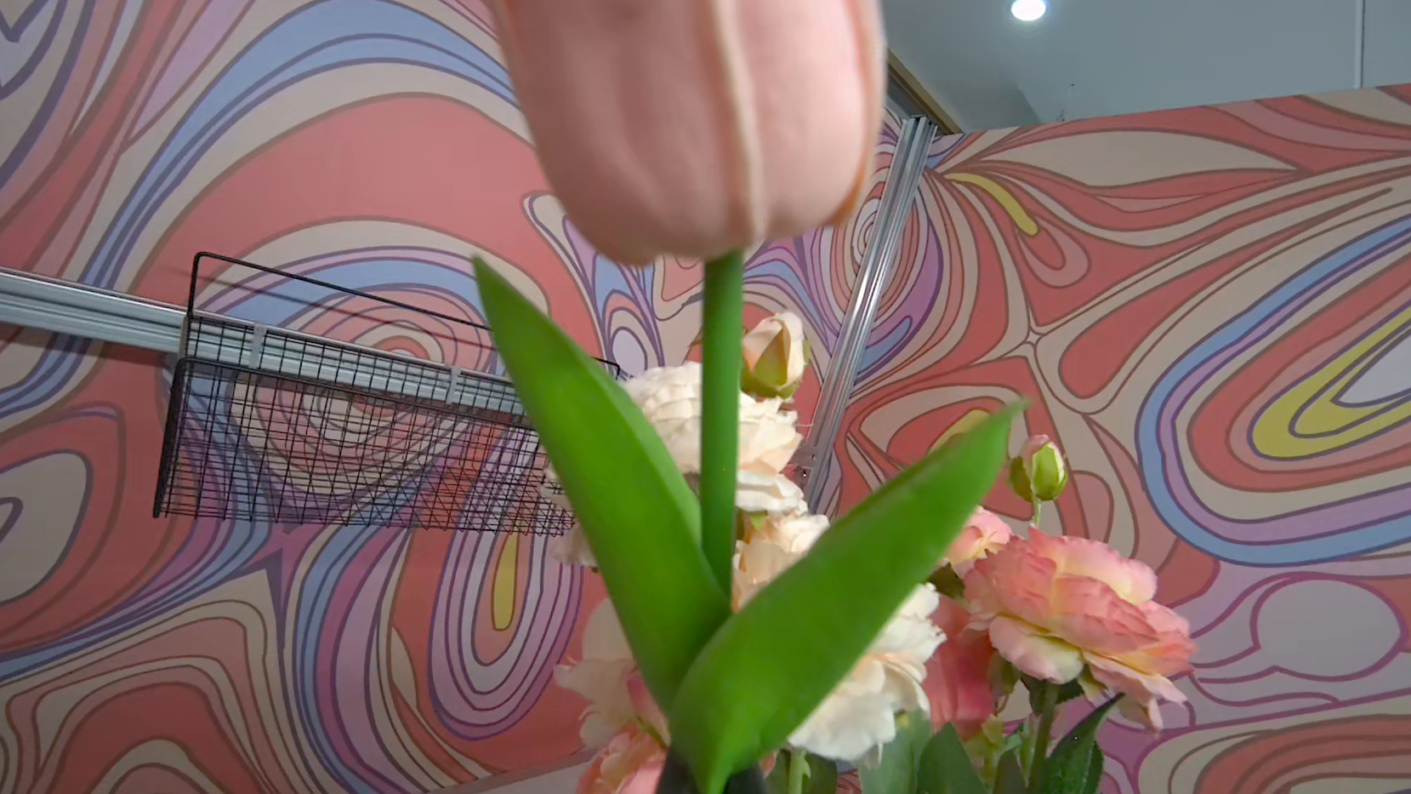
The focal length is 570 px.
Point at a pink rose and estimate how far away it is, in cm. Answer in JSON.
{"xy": [1064, 606], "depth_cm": 20.0}
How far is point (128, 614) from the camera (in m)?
0.473
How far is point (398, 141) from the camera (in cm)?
50.7
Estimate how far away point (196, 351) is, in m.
0.422
